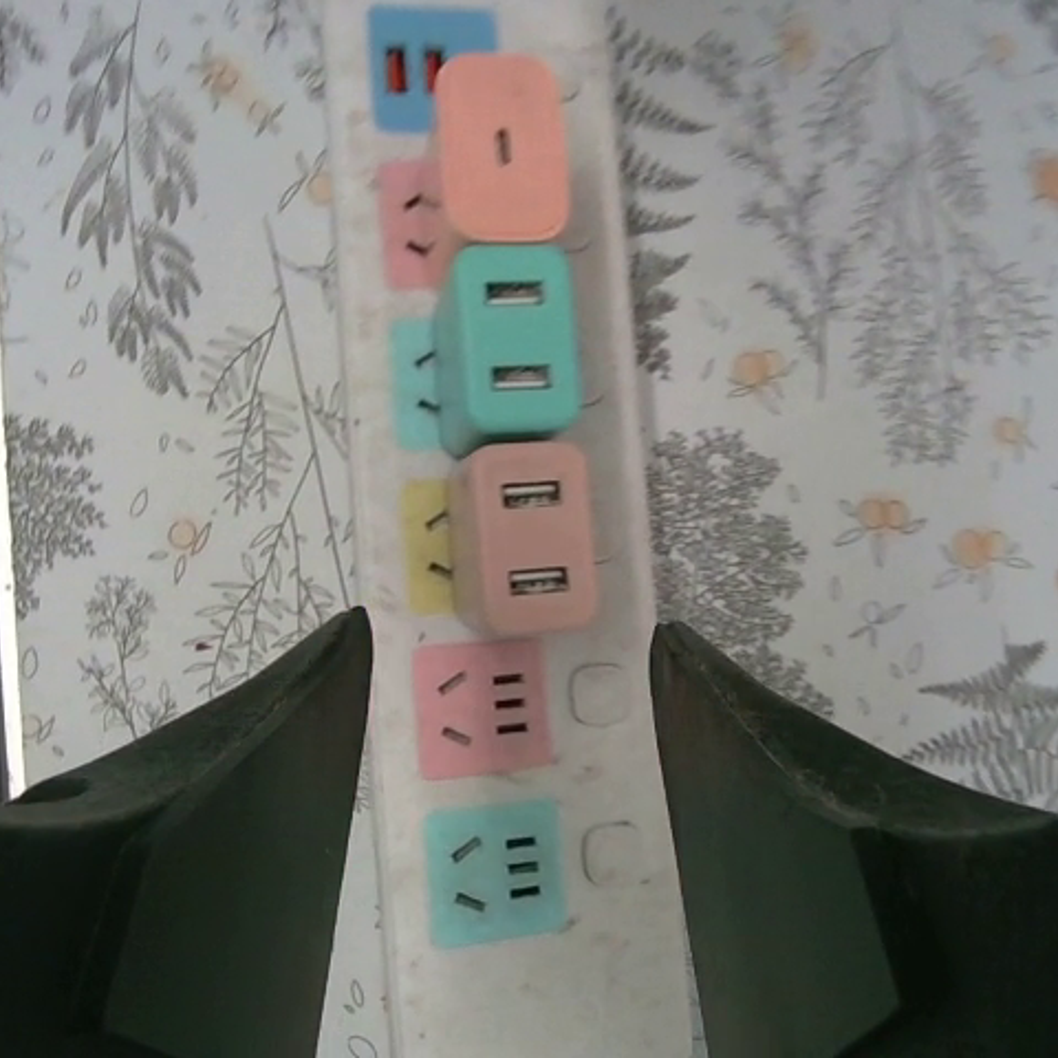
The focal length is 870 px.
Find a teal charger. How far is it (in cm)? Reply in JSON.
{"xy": [508, 336], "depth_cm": 18.1}
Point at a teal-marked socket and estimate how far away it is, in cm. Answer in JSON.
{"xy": [494, 854], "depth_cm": 22.0}
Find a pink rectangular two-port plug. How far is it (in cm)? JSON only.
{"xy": [499, 155], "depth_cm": 18.7}
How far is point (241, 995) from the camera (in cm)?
8.1
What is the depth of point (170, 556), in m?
0.238
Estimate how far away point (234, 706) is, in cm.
10.1
